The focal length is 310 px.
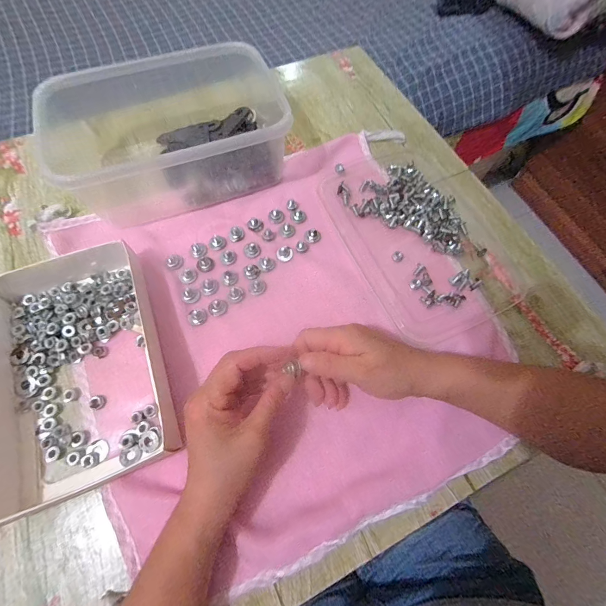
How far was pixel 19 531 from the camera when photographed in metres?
0.26

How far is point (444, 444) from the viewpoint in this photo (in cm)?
27.6

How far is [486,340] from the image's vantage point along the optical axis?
31.8 centimetres

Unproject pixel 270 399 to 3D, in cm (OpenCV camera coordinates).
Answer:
(-2.5, 7.3, 24.2)

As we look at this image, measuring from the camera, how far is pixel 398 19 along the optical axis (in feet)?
2.49

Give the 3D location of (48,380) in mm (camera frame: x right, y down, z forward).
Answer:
(-239, 72, 299)

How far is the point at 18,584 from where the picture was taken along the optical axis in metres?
0.25

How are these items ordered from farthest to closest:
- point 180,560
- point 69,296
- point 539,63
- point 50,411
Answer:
point 539,63, point 69,296, point 50,411, point 180,560

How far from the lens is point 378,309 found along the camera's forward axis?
32.6cm

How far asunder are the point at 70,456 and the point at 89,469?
0.02m

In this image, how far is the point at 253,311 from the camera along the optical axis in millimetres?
326

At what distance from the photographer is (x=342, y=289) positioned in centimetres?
33.3

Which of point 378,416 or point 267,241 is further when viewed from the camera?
point 267,241

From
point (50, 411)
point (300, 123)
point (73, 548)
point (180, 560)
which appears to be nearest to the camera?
point (180, 560)

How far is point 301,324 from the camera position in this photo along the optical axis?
12.70 inches

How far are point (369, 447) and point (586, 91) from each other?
1.41m

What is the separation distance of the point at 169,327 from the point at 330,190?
0.795ft

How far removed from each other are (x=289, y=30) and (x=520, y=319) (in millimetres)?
808

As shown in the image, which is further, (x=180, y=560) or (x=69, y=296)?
(x=69, y=296)

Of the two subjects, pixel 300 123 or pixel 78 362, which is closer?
pixel 78 362

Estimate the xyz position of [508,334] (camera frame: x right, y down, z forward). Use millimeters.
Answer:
(213, 32, 323)

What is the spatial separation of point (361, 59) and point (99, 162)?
0.44m

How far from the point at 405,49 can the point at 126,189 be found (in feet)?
2.24
